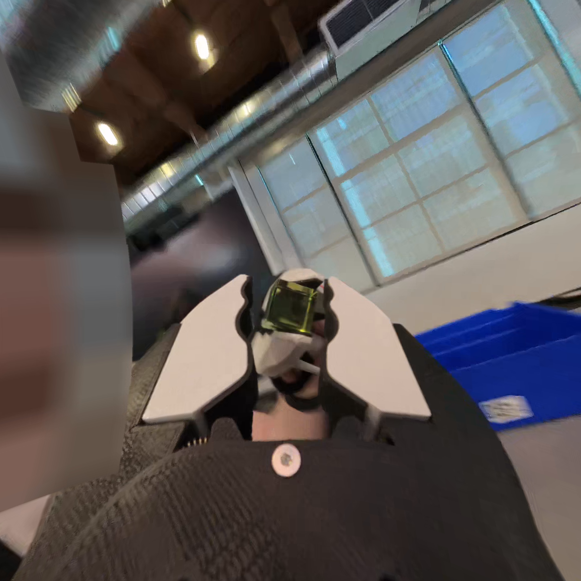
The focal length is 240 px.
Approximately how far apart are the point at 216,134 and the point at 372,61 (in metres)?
1.818

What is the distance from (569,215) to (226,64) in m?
3.535

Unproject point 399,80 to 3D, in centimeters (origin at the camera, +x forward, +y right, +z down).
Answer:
(261.4, 117.3, -224.7)

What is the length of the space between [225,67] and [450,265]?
3.033 metres

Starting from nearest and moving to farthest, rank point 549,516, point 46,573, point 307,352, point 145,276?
point 46,573, point 307,352, point 549,516, point 145,276

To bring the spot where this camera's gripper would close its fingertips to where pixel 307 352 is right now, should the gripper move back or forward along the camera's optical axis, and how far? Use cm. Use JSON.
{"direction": "forward", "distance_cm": 5.1}

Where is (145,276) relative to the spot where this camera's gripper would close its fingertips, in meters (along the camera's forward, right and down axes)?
(1.664, -1.073, -0.100)

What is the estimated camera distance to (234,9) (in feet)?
6.733

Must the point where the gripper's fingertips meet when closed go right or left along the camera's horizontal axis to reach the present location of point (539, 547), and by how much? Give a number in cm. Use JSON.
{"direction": "right", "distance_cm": 4.5}

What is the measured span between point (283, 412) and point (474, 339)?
413mm

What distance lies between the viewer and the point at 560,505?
0.760 feet

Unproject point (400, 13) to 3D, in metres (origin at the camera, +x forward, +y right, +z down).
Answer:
(1.816, 0.817, -2.061)

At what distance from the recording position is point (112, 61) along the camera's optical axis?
180.6 centimetres

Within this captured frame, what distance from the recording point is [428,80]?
2.537 meters

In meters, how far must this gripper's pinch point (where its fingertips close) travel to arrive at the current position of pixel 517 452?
0.376

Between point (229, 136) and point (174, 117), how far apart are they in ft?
1.973

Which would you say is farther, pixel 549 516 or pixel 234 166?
pixel 234 166

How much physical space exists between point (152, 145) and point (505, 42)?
149.27 inches

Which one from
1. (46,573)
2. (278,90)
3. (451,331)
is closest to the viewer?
(46,573)

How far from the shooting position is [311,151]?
2964 mm

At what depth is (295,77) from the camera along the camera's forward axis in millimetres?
2145

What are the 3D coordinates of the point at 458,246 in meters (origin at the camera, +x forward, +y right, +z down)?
(2.569, 1.775, -0.467)

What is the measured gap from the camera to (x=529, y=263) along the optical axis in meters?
2.338

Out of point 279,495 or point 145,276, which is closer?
point 279,495

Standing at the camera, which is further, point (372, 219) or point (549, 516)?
point (372, 219)

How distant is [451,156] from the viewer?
8.325ft

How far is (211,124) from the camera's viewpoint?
9.477 ft
